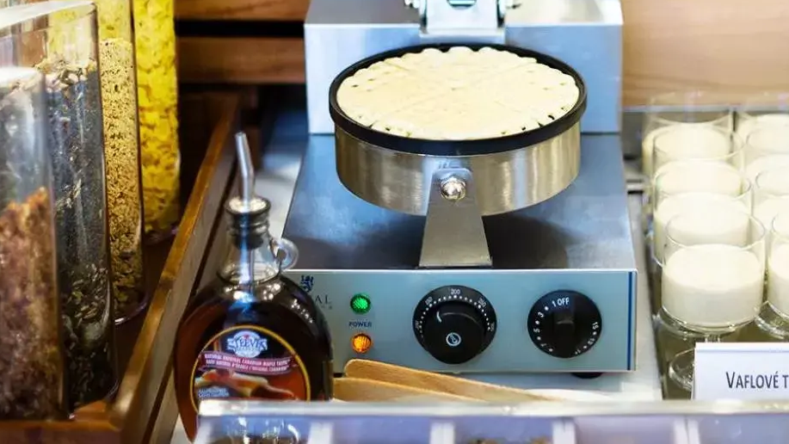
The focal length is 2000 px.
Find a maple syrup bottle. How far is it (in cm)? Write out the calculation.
Pixel: (251, 320)
Edge pixels: (246, 138), (249, 397)
Size in pixels = √((249 - 246)² + (397 - 138)²) = 259 px
True size ≈ 17.7 cm
Depth = focal length · true size / size in pixels = 2000 · 17.7 / 259 = 136.7 cm
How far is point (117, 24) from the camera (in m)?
1.552
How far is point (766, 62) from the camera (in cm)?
181.0
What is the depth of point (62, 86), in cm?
140.2
